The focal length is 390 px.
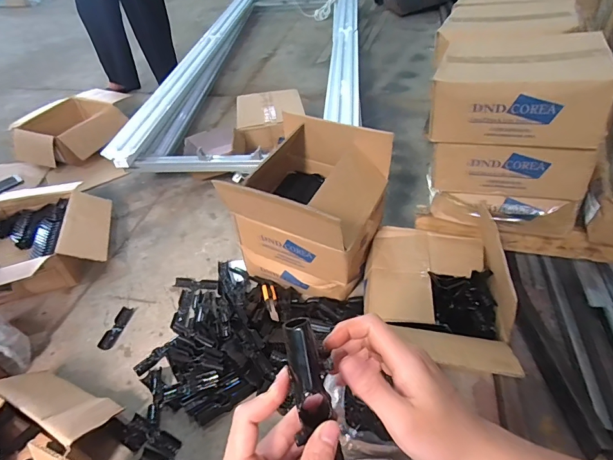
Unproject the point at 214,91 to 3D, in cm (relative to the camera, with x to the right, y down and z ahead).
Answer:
(-50.5, -76.0, 212.8)

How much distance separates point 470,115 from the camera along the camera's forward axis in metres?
0.798

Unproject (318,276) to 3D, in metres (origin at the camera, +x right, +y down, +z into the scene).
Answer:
(0.030, 0.116, 0.970)

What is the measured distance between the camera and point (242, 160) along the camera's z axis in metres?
1.350

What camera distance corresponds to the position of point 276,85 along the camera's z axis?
2019mm

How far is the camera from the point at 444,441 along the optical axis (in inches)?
11.28

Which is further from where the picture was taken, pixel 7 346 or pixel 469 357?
pixel 7 346

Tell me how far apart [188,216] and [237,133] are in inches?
13.89

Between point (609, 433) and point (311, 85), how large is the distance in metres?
1.803

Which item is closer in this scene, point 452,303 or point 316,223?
point 316,223

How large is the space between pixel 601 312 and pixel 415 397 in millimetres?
869

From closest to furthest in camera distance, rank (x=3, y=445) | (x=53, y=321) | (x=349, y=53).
(x=3, y=445) → (x=53, y=321) → (x=349, y=53)

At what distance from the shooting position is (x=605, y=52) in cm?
73.6

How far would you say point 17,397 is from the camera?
77.2cm

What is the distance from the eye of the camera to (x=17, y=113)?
2136mm

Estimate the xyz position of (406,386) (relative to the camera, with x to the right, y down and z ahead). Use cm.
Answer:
(7.7, 12.0, 30.0)

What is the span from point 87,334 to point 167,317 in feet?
0.672

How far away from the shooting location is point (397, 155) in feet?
5.047

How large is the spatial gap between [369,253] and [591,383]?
544 mm

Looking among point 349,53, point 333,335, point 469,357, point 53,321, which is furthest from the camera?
point 349,53

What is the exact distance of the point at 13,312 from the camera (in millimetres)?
1051

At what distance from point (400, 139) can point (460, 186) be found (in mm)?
721

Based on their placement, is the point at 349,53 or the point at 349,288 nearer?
the point at 349,288
